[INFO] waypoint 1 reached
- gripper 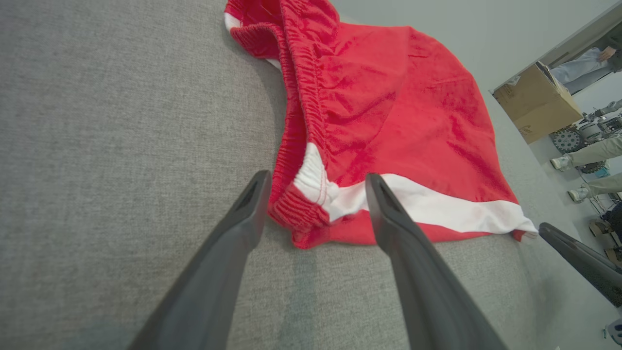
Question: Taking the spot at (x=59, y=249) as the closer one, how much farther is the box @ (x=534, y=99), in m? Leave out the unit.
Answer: 0.841

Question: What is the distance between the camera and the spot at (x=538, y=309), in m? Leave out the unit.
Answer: 0.223

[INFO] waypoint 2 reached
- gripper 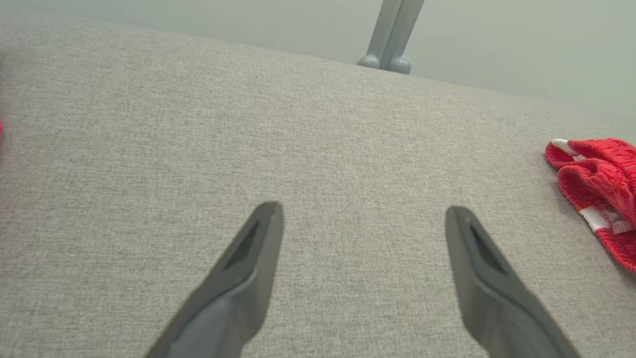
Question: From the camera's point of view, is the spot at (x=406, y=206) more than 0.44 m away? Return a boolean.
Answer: False

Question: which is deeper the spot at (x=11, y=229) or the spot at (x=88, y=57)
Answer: spot at (x=88, y=57)

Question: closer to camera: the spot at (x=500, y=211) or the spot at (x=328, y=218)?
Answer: spot at (x=328, y=218)

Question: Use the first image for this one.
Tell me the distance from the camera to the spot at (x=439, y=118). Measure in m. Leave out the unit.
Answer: 0.223

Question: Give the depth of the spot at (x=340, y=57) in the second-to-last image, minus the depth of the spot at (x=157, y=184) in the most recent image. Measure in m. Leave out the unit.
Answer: -0.050

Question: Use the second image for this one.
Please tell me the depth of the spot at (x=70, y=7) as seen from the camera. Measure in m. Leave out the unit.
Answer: 0.570

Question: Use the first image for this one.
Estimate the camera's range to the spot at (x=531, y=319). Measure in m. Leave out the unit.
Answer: 0.212

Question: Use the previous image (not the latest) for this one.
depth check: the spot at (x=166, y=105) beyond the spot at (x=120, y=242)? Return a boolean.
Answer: True

